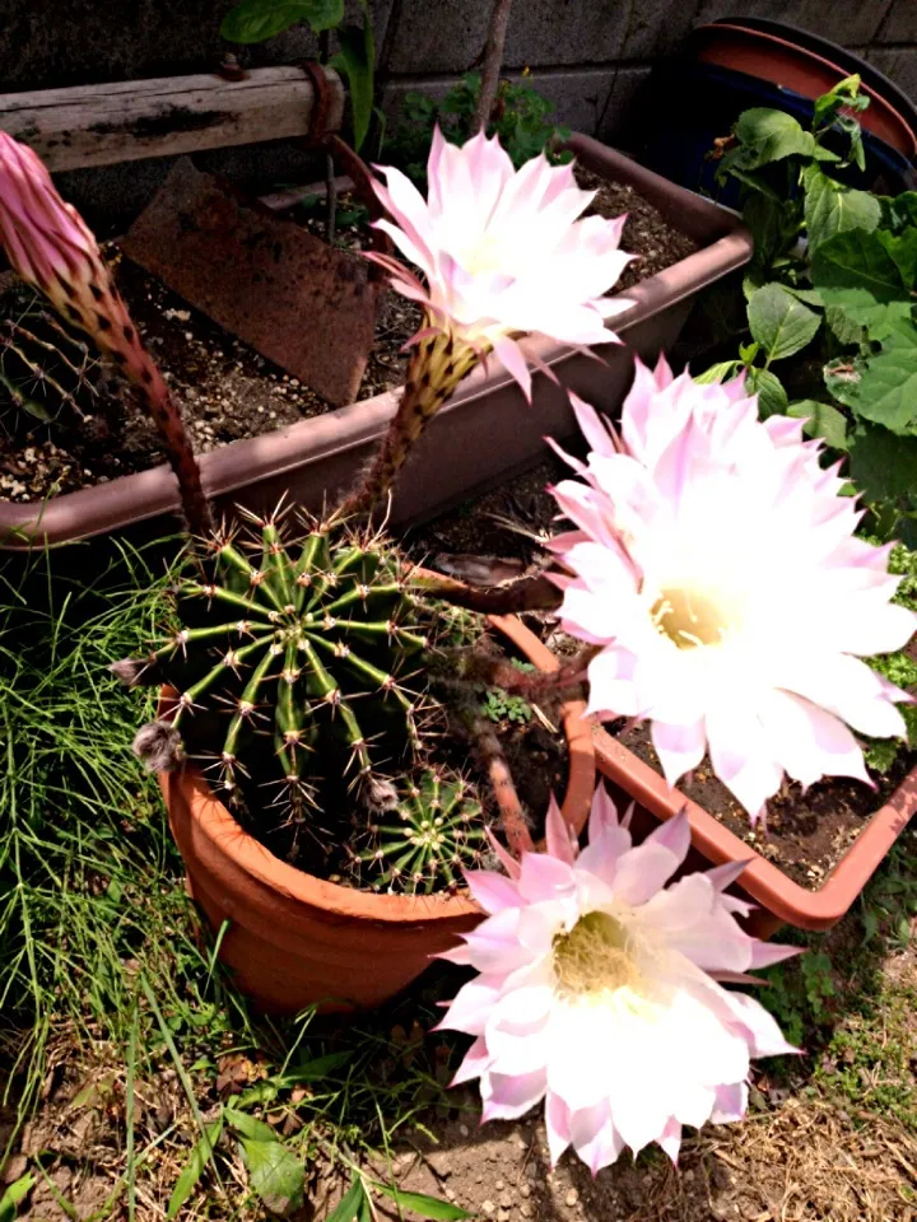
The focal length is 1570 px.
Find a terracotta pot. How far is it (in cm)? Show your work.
Position in the image: (324, 915)
Endpoints: (220, 942), (591, 782)
Apparent size = √((591 - 220)² + (942 - 782)²) = 404 px
Real size ≈ 17.2 cm
Depth = focal length · real size / apparent size = 1570 · 17.2 / 404 = 66.8 cm
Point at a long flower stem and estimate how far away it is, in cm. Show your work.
Position in the image: (144, 377)
Endpoints: (91, 255), (213, 525)
Apparent size = √((213 - 91)² + (525 - 255)²) = 296 px
Real size ≈ 11.5 cm
Depth = focal length · real size / apparent size = 1570 · 11.5 / 296 = 61.0 cm
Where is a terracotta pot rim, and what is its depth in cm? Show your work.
Position in the image: (369, 899)
Endpoints: (247, 872), (591, 746)
Apparent size = √((591 - 247)² + (872 - 746)²) = 366 px
Real size ≈ 15.2 cm
Depth = focal length · real size / apparent size = 1570 · 15.2 / 366 = 65.2 cm
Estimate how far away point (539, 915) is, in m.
0.531
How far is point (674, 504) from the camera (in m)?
0.516
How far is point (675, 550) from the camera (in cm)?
52.5
